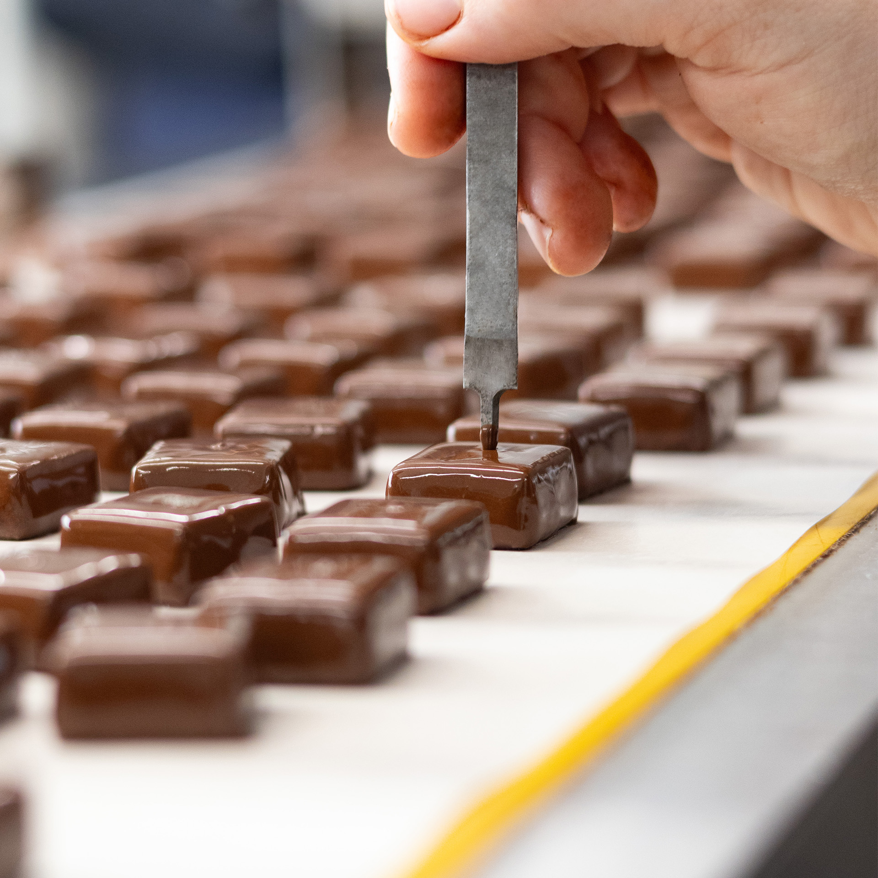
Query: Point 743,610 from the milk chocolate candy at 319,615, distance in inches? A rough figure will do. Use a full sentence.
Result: Point 743,610 and the milk chocolate candy at 319,615 sit about 3 inches from each other.
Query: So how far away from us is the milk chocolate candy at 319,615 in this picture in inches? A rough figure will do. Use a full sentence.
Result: The distance from the camera to the milk chocolate candy at 319,615 is 12 inches.
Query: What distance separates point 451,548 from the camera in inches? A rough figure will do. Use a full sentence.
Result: Relative to the camera, point 451,548 sits at a depth of 13 inches.
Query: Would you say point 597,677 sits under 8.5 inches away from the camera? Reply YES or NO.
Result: NO
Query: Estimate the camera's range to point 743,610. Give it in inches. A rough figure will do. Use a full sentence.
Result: Point 743,610 lies at roughly 13 inches from the camera.
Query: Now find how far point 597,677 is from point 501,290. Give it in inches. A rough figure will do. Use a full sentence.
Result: The actual distance between point 501,290 and point 597,677 is close to 4 inches.
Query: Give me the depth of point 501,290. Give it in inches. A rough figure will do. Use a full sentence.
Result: Looking through the camera, point 501,290 is about 15 inches away.
